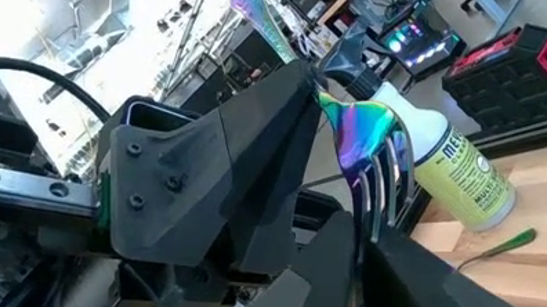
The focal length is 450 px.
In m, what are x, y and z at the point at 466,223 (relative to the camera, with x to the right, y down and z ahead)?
(0.207, 0.075, 0.464)

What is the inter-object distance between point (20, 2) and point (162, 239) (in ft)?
13.610

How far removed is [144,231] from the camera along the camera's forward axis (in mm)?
151

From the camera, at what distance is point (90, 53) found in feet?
15.771

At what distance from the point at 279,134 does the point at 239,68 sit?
5.264 metres

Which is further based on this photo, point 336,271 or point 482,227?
point 482,227

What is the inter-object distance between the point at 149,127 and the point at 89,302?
0.076 metres

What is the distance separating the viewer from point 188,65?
5098mm

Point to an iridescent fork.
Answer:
[357,137]

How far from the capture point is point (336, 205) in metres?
0.254

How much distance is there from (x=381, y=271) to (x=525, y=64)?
5.902 ft

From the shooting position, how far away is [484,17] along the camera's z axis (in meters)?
3.242

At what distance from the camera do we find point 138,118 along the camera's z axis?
0.200 m

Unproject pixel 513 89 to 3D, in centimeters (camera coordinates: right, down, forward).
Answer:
(96.5, -25.9, 172.1)

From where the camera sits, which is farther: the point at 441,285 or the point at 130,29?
the point at 130,29

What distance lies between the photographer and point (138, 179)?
6.39 inches

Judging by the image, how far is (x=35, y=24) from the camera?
3984 millimetres

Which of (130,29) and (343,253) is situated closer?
(343,253)
